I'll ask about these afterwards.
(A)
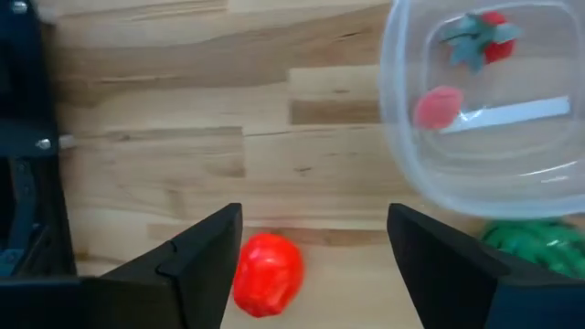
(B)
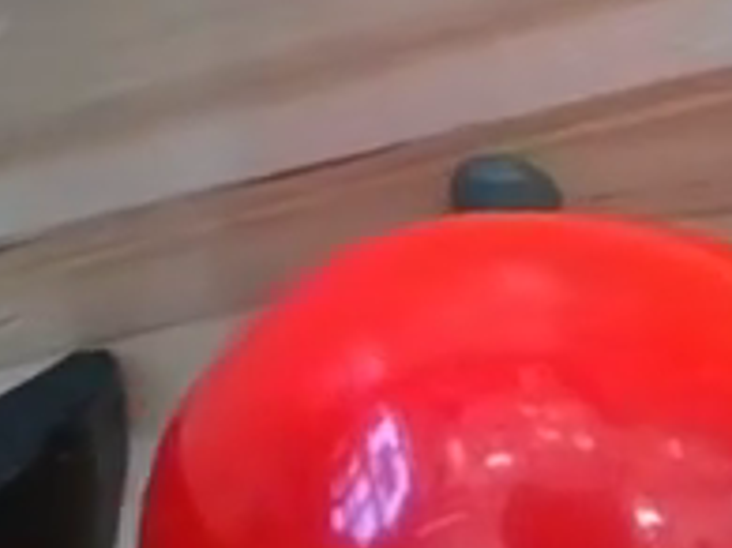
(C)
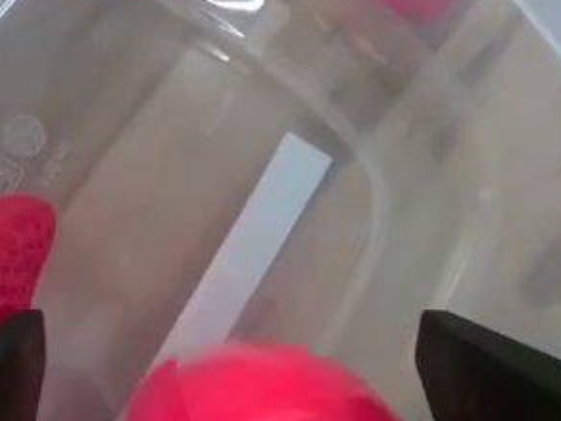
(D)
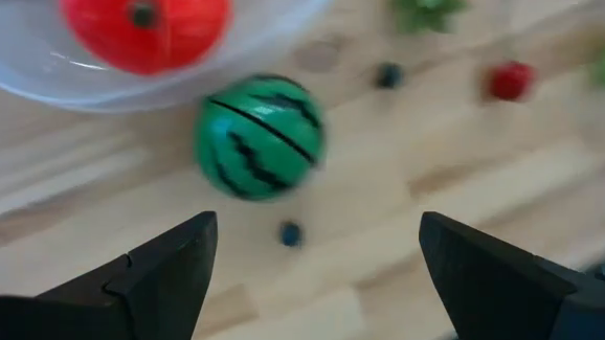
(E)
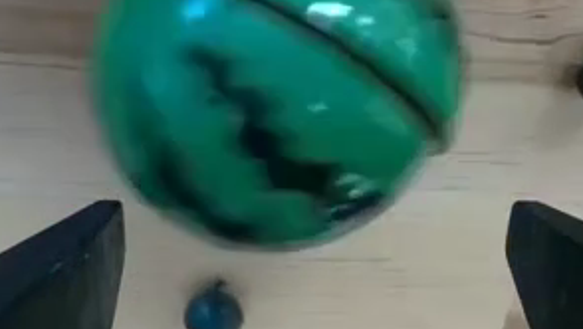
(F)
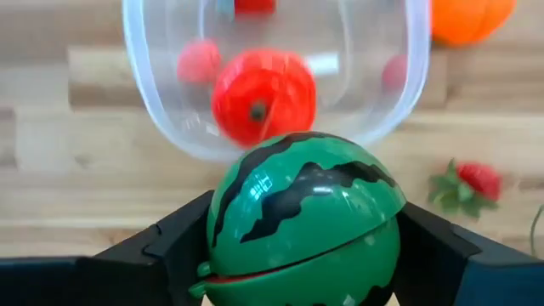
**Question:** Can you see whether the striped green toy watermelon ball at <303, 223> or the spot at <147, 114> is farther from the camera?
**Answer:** the spot at <147, 114>

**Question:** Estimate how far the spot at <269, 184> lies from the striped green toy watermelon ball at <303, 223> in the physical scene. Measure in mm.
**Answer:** 12 millimeters

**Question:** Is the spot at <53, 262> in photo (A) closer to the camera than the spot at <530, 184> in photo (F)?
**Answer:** no

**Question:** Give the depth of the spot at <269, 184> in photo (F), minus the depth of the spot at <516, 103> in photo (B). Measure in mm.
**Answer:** -26 millimeters

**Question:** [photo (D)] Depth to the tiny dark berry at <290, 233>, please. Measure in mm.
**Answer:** 217 millimeters

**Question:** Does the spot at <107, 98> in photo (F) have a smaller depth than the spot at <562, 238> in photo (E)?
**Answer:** no

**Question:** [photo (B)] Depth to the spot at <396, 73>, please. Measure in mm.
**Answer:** 93 millimeters

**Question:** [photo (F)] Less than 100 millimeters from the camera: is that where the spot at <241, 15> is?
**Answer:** no

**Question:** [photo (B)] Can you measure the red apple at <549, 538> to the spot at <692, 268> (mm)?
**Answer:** 19 millimeters

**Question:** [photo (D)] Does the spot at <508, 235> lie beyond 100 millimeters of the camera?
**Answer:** yes

